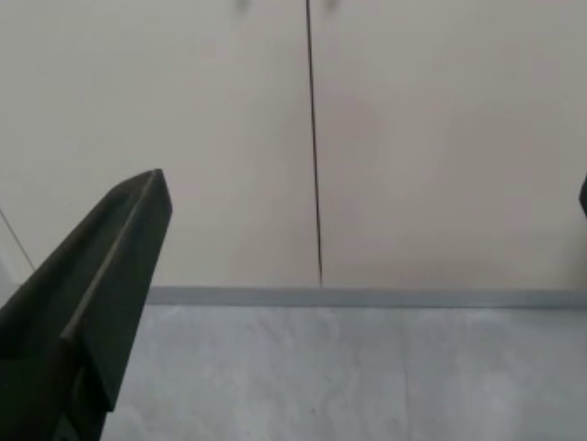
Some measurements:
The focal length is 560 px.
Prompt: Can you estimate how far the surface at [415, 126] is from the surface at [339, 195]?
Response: 0.135 m.

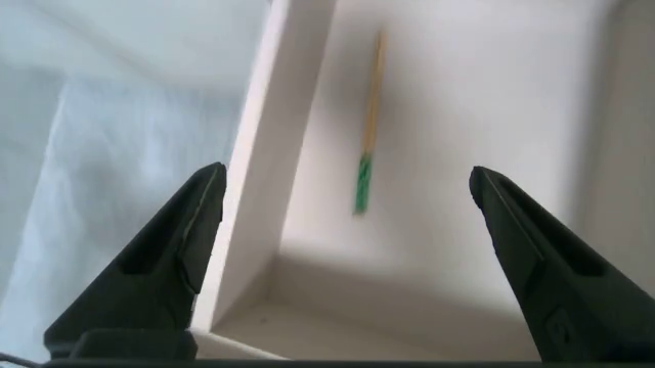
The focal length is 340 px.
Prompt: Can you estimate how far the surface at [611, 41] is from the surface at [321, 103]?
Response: 0.332 m.

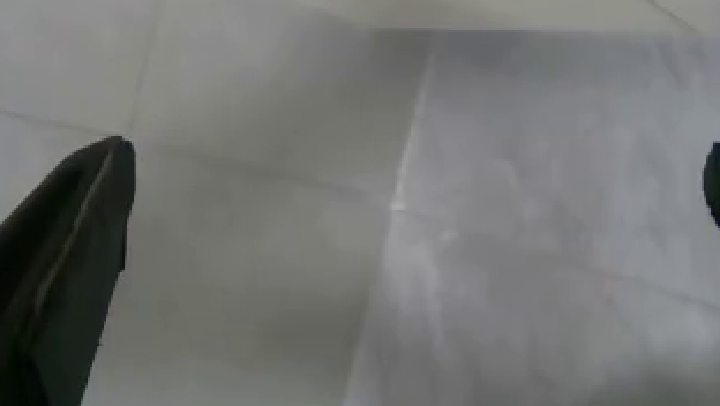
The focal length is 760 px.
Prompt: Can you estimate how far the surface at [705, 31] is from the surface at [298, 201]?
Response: 0.558 m.

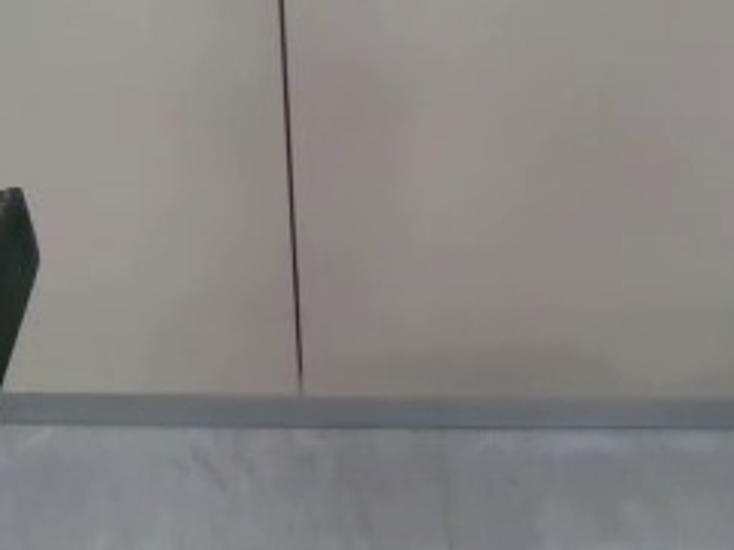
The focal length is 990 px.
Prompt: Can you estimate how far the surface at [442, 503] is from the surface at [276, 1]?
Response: 0.498 m.

